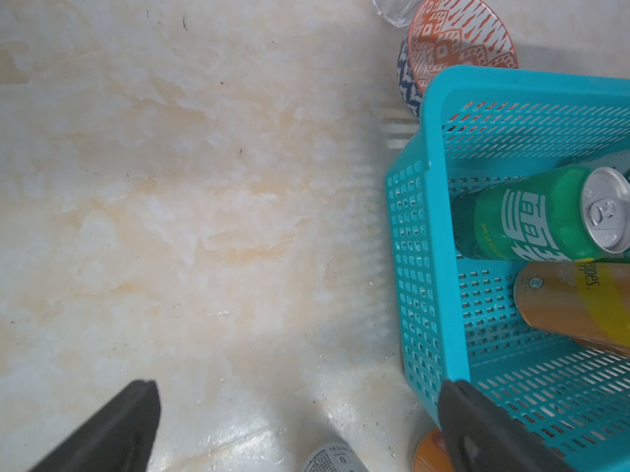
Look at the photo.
Depth-wise, along the approach, the patterned bowl at pixel 457,34 lies in front of the fingers by 0.25 m.
Measured against the claw, the patterned bowl at pixel 457,34 lies right.
To line up on the patterned bowl at pixel 457,34, the camera view shows the gripper should go up.
